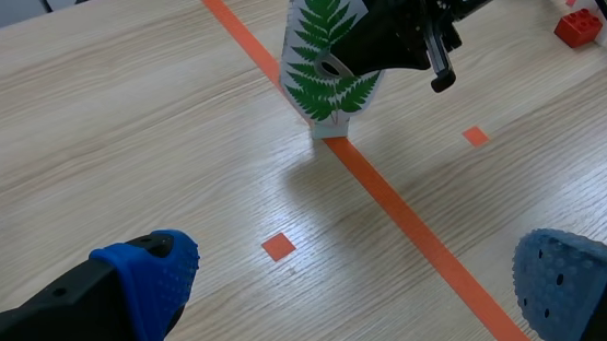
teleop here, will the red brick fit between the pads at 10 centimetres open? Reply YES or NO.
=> YES
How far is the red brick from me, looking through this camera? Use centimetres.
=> 46.7
